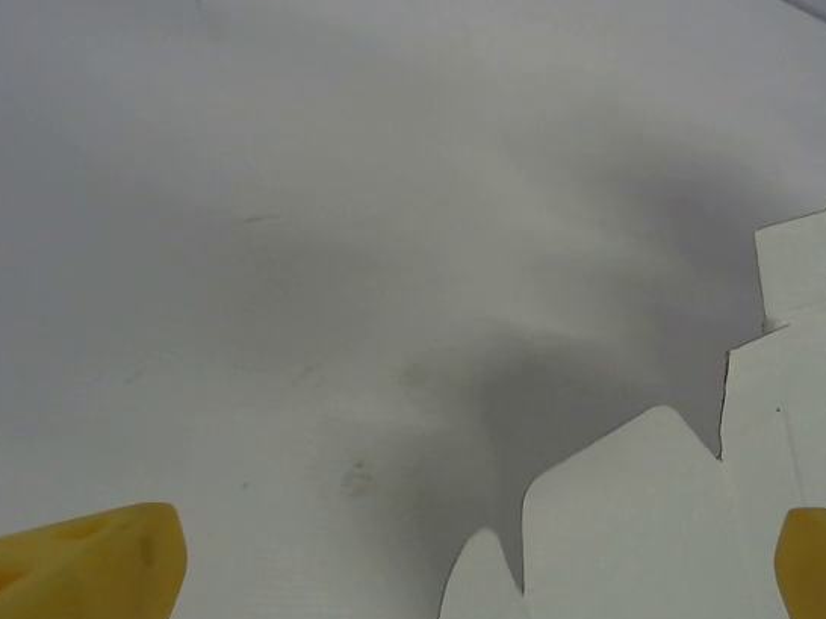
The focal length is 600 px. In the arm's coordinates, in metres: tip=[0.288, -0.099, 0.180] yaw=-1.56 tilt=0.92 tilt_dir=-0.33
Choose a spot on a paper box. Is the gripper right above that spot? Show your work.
Paper box: at (663, 609)
Going straight down, the gripper lands at: (312, 549)
Gap right in the image ≈ 0.107 m
Gap up in the image ≈ -0.019 m
Image right, in the arm's axes = (cos(yaw), sin(yaw)) = (cos(-1.56), sin(-1.56)) = (0.011, -1.000)
Image up, in the arm's axes = (-sin(yaw), cos(yaw)) = (1.000, 0.011)
Move = gap right * image right + gap up * image up = 0.107 * (0.011, -1.000) + (-0.019) * (1.000, 0.011) = (-0.018, -0.107) m
Target = tip + move = (0.288, -0.099) + (-0.018, -0.107) = (0.270, -0.206) m
Distance to move = sqrt((-0.018)^2 + (-0.107)^2) = 0.109 m
Lined up (within 0.02 m)? 0.109 >= 0.02, so no
